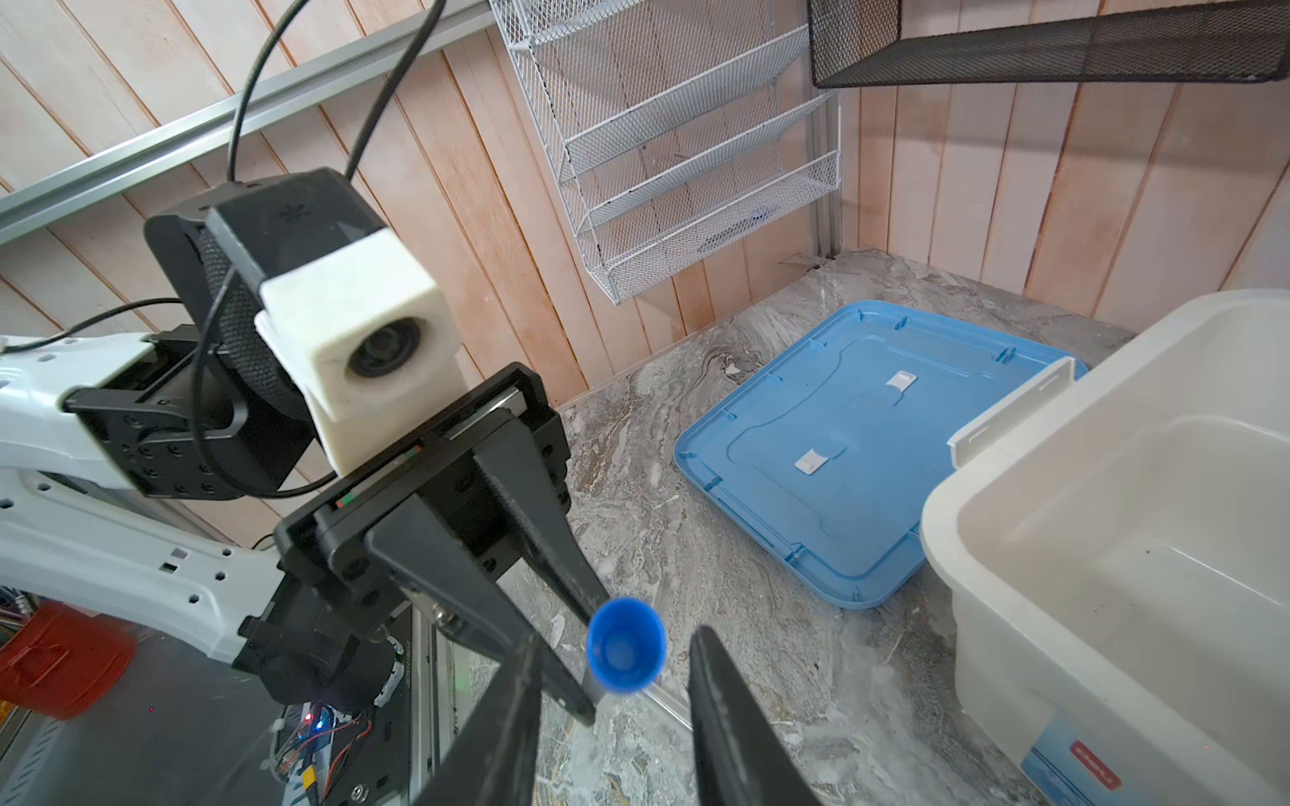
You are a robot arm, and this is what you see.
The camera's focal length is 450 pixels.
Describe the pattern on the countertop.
Grey and white marbled swirls
Before I do anything, I need to know how wide the blue cap near (623, 645) is.
1.6 centimetres
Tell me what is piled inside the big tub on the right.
Nothing is piled inside the big tub; it looks empty.
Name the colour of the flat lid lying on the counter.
Light blue
